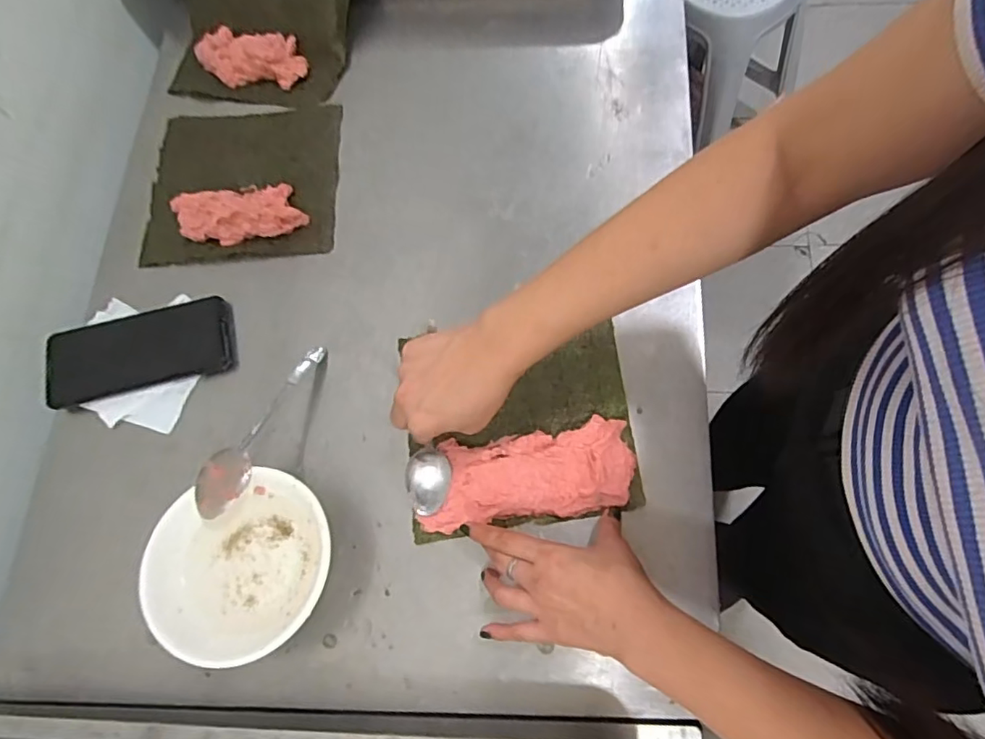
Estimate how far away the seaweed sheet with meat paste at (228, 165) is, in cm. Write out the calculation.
Endpoints: (152, 185), (338, 185)
Actual size ≈ 19.1 cm
Apparent size = 338 - 152 = 186 px
Focal length ≈ 560 px
Depth = focal length · actual size / apparent size = 560 · 19.1 / 186 = 57.5 cm
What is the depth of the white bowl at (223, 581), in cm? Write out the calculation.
Endpoints: (253, 467), (253, 662)
Actual size ≈ 15.8 cm
Apparent size = 662 - 467 = 195 px
Depth = focal length · actual size / apparent size = 560 · 15.8 / 195 = 45.4 cm
